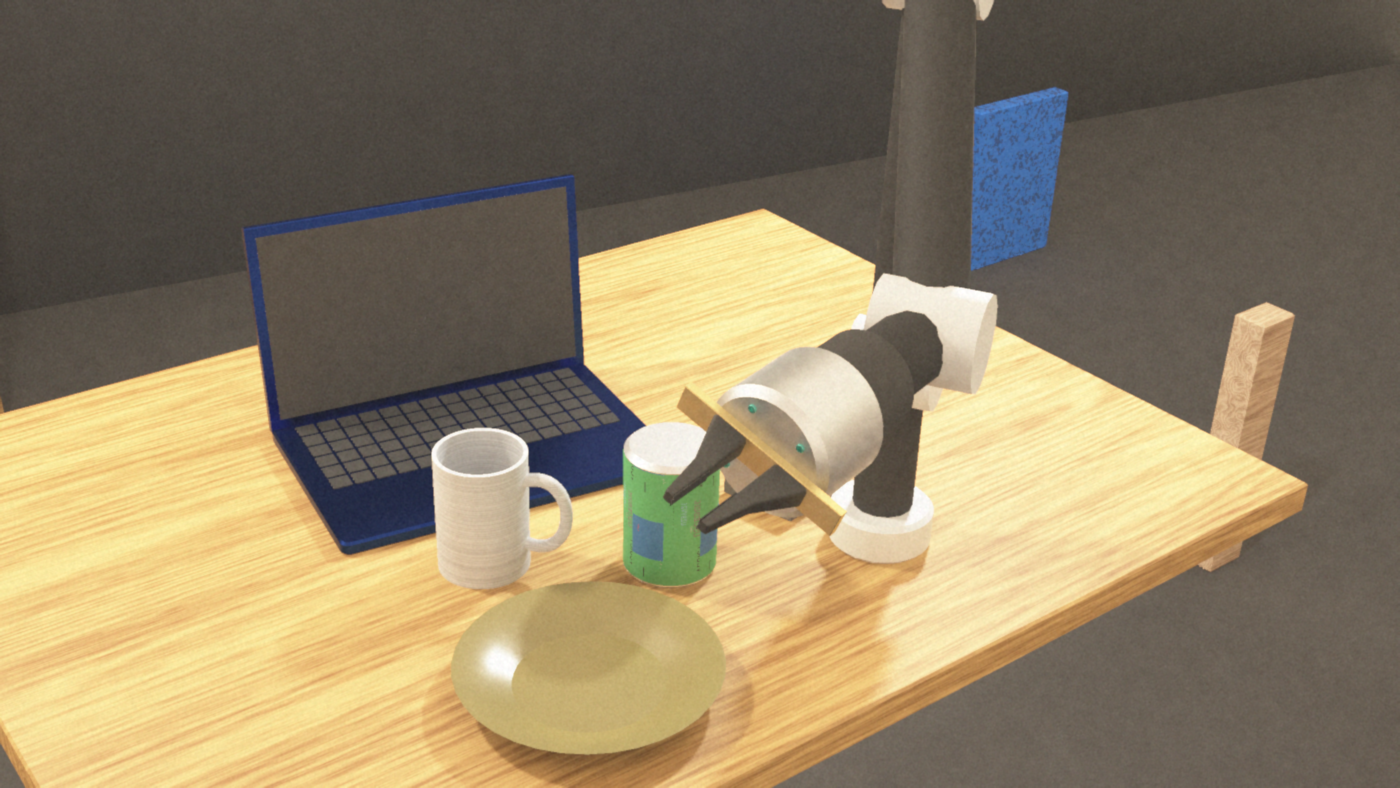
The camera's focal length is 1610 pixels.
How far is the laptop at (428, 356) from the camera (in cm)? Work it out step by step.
Physical span ≈ 30.1 cm
Edges: (265, 399), (581, 317)
Span in the image = √((581 − 265)² + (399 − 317)²) = 326 px
Depth = focal length × physical span ÷ span in the image = 1610 × 30.1 ÷ 326 = 148.7 cm
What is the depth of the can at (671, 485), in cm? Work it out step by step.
Physical span ≈ 12.6 cm
Edges: (671, 422), (671, 587)
Span in the image = 587 − 422 = 165 px
Depth = focal length × physical span ÷ span in the image = 1610 × 12.6 ÷ 165 = 122.9 cm
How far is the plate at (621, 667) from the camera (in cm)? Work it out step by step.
Physical span ≈ 19.1 cm
Edges: (451, 667), (725, 667)
Span in the image = 725 − 451 = 274 px
Depth = focal length × physical span ÷ span in the image = 1610 × 19.1 ÷ 274 = 112.2 cm
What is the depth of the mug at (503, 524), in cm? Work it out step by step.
Physical span ≈ 11.9 cm
Edges: (499, 430), (507, 584)
Span in the image = √((507 − 499)² + (584 − 430)²) = 154 px
Depth = focal length × physical span ÷ span in the image = 1610 × 11.9 ÷ 154 = 124.4 cm
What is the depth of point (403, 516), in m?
1.30
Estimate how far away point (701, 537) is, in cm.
122.9
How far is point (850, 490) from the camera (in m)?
1.31
